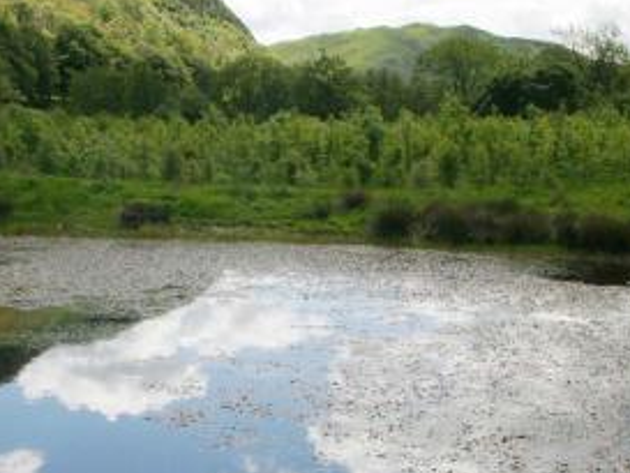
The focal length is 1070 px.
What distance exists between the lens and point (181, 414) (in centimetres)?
1757

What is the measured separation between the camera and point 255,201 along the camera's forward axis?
4935 centimetres

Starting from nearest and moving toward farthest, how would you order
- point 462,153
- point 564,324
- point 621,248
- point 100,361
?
point 100,361, point 564,324, point 621,248, point 462,153

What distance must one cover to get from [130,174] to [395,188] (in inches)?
587

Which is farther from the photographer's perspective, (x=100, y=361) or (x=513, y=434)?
(x=100, y=361)

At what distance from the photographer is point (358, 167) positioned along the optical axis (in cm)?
5892

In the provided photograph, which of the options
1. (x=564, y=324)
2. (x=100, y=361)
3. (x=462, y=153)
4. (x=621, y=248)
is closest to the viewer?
(x=100, y=361)

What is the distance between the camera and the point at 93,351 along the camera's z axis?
22.3 metres

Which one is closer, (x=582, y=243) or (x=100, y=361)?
(x=100, y=361)

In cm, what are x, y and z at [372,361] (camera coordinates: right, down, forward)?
(115, 252, 2178)

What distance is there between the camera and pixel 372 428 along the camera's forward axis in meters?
16.9

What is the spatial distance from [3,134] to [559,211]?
3829cm

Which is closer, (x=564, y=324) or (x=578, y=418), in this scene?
(x=578, y=418)

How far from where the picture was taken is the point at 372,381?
65.4 feet

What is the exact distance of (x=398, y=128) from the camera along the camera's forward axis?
211 ft

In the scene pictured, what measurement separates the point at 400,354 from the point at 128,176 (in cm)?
3925

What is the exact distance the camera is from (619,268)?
37520 millimetres

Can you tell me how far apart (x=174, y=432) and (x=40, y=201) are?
33219mm

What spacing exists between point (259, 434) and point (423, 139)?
46559mm

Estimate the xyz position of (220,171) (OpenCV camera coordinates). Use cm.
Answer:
(-522, -354, 5882)

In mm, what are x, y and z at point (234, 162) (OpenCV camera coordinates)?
(-4529, -4109, 59807)

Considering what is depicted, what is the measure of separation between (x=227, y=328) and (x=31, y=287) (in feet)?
26.1

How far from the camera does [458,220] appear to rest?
1692 inches
